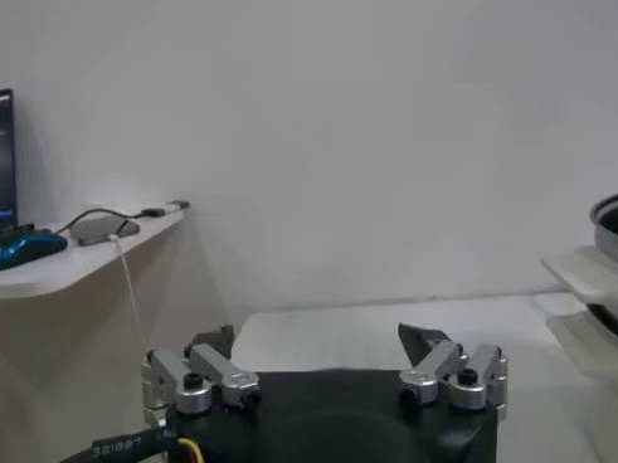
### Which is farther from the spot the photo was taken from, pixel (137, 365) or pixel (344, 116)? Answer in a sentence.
Ranking pixel (137, 365) and pixel (344, 116) by depth, the farther comes out as pixel (137, 365).

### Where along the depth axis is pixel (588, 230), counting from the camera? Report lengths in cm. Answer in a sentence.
The distance from the camera to pixel (588, 230) comes out to 66.8 cm.

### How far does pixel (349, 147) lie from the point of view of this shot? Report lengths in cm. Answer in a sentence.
Measured from the camera, pixel (349, 147) is 68.4 cm away.

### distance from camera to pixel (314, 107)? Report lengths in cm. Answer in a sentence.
Pixel (314, 107) lies at roughly 67.4 cm from the camera.

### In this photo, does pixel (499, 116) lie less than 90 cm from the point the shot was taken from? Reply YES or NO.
YES.

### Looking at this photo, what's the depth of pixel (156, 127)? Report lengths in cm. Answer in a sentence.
The depth of pixel (156, 127) is 72.2 cm.

